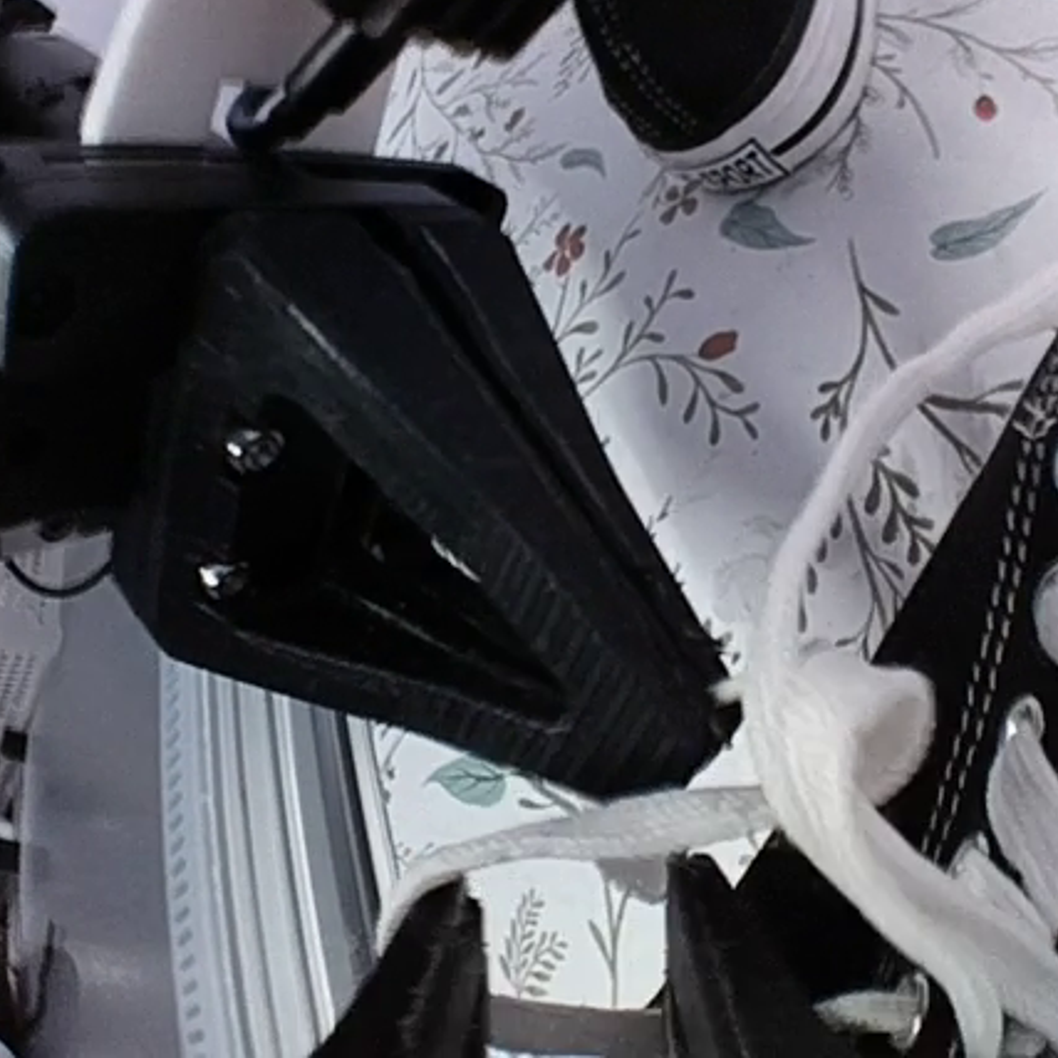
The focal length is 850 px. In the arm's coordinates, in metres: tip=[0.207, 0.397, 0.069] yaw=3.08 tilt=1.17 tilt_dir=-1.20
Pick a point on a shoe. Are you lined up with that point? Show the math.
Shoe: at (727, 30)
Spot straight below the gripper: (821, 884)
Gap right in the picture ~ 0.035 m, after correcting for the viewing angle (in raw pixels, the point is left of the landing spot)
Gap up in the picture ~ 0.168 m
Picture right, in the arm's axes = (cos(yaw), sin(yaw)) = (cos(3.08), sin(3.08)) = (-0.998, 0.062)
Picture up, in the arm's axes = (-sin(yaw), cos(yaw)) = (-0.062, -0.998)
Move = gap right * picture right + gap up * picture up = 0.035 * (-0.998, 0.062) + 0.168 * (-0.062, -0.998) = (-0.045, -0.165) m
Goal = tip + move = (0.207, 0.397) + (-0.045, -0.165) = (0.162, 0.232) m
Length of the move = sqrt((-0.045)**2 + (-0.165)**2) = 0.171 m
Lined up (within 0.02 m)? 0.171 >= 0.02, so no
